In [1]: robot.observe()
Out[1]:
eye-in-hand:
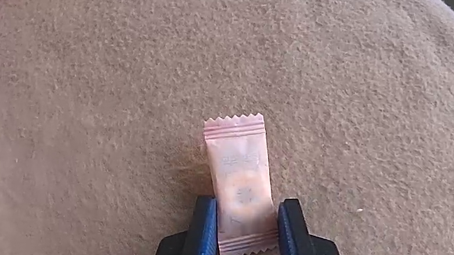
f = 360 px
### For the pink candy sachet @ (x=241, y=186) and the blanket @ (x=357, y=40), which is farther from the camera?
the blanket

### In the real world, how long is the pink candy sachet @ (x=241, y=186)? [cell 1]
49mm

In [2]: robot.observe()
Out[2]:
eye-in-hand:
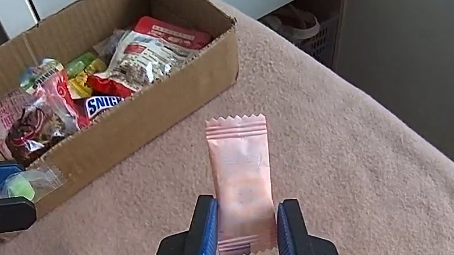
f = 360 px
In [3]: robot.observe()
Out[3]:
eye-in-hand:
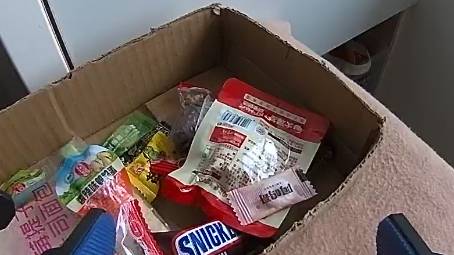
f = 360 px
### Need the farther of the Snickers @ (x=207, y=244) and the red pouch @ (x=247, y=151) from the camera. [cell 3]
the red pouch

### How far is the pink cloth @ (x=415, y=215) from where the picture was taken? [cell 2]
232mm

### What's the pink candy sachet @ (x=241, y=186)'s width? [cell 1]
20mm

